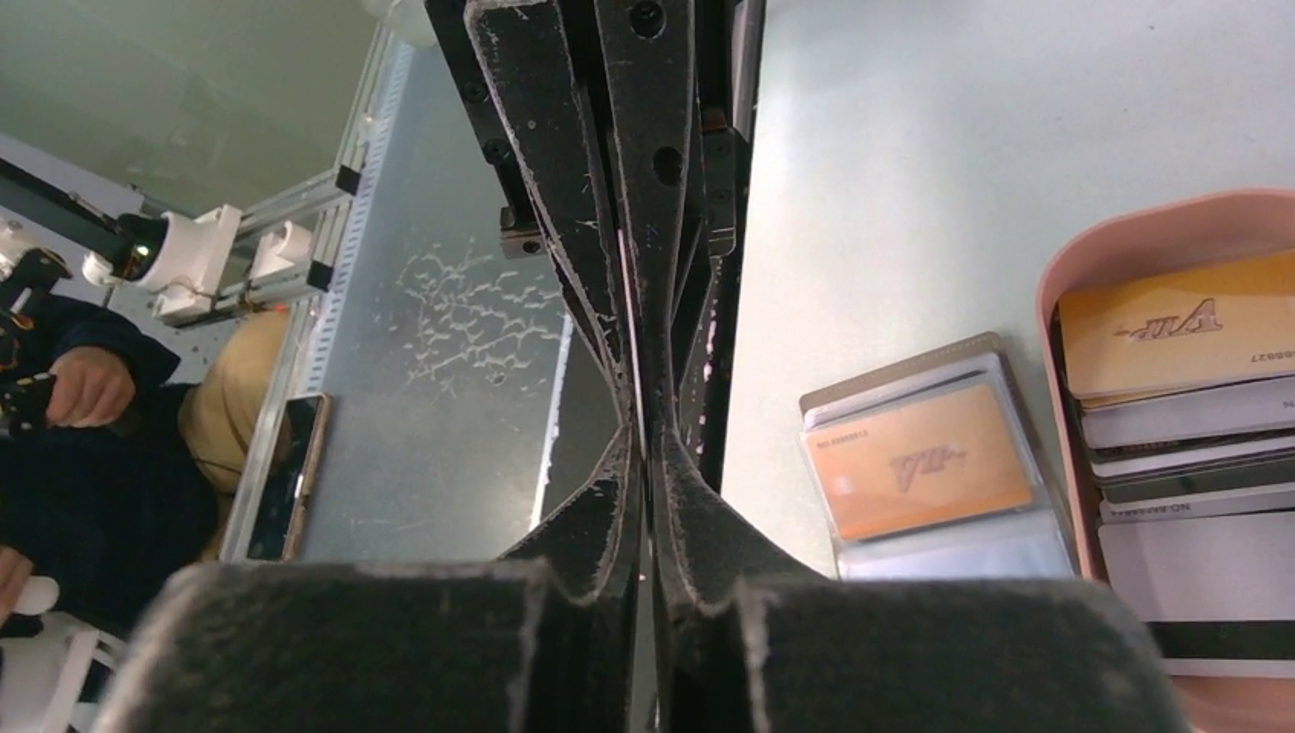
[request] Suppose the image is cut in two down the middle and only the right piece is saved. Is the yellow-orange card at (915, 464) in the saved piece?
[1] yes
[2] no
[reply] 1
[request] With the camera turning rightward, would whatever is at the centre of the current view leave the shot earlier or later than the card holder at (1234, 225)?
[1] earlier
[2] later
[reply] 1
